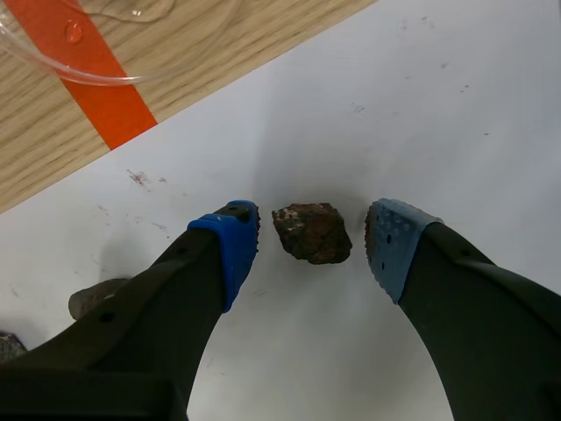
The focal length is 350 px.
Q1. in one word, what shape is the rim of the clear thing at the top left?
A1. curved

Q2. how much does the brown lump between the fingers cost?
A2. can't tell from a photo

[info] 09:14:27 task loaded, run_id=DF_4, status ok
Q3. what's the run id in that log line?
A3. the run id is DF_4.

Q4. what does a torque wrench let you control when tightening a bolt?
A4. how much torque is applied

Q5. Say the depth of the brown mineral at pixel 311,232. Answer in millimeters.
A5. approximately 114 millimetres

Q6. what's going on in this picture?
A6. a gripper with two blue-tipped fingers is held around a small dark brown lump on a white sheet, with a wooden surface and part of a clear container at the top left.

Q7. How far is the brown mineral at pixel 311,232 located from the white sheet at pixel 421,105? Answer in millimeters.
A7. approximately 52 millimetres

